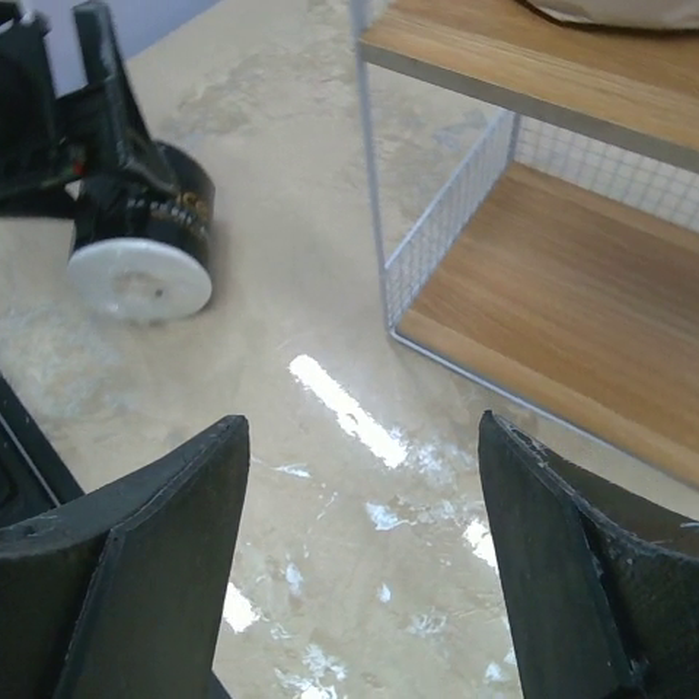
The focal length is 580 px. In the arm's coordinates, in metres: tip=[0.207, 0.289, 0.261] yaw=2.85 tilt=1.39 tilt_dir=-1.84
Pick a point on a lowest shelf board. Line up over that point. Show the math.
Lowest shelf board: pixel (670, 342)
Where the gripper would land: (411, 574)
Gap right in the image ≈ 0.189 m
Gap up in the image ≈ 0.146 m
Image right, in the arm's axes = (cos(yaw), sin(yaw)) = (cos(2.85), sin(2.85)) = (-0.958, 0.287)
Image up, in the arm's axes = (-sin(yaw), cos(yaw)) = (-0.287, -0.958)
Move = gap right * image right + gap up * image up = 0.189 * (-0.958, 0.287) + 0.146 * (-0.287, -0.958) = (-0.223, -0.086) m
New position = tip + move = (0.207, 0.289) + (-0.223, -0.086) = (-0.016, 0.203) m
Distance to move = sqrt((-0.223)^2 + (-0.086)^2) = 0.239 m
Lined up before moving (within 0.02 m)? 0.239 >= 0.02, so no
